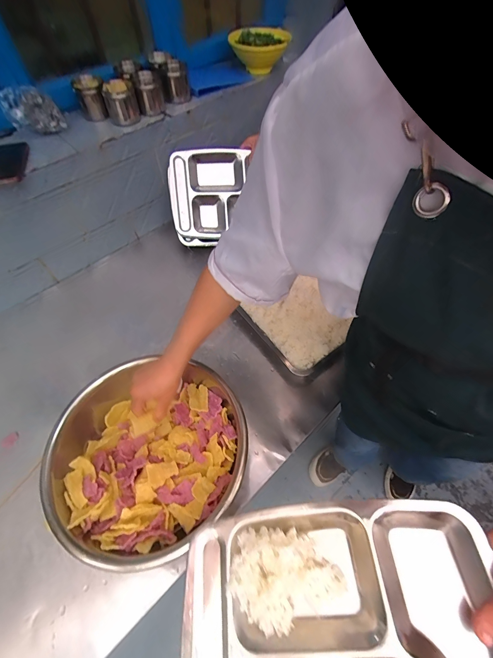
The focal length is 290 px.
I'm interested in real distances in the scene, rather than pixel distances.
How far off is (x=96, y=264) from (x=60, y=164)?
29.6 cm

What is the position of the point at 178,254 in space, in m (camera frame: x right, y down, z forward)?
(-0.221, -0.241, 0.954)

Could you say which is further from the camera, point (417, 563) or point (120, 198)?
point (120, 198)

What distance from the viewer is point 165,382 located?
50.0 centimetres

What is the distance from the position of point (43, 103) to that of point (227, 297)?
70.4cm

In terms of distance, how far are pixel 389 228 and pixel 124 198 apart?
33.10 inches

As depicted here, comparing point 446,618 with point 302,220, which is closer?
point 302,220

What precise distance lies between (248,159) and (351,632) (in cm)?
105.2

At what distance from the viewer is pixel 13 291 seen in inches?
31.68

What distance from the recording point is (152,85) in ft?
2.572

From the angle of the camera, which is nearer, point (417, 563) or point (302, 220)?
point (302, 220)

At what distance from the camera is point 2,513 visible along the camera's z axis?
0.590 m

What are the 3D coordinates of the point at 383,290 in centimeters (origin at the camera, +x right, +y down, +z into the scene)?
(12.0, -3.4, 25.8)

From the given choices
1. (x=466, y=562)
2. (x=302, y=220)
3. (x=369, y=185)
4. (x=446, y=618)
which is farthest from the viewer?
(x=446, y=618)

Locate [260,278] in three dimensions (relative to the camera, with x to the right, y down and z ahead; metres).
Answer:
(0.017, -0.062, 0.364)

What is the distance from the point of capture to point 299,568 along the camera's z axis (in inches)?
13.39

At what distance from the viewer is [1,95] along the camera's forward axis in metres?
0.662

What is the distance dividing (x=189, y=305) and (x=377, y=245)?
0.312 metres

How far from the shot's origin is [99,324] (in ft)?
2.565

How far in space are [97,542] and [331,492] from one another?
3.160 ft

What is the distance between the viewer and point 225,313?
1.631 ft

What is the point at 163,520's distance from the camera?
50.0 cm

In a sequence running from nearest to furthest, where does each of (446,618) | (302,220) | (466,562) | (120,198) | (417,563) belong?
(302,220) < (466,562) < (446,618) < (417,563) < (120,198)
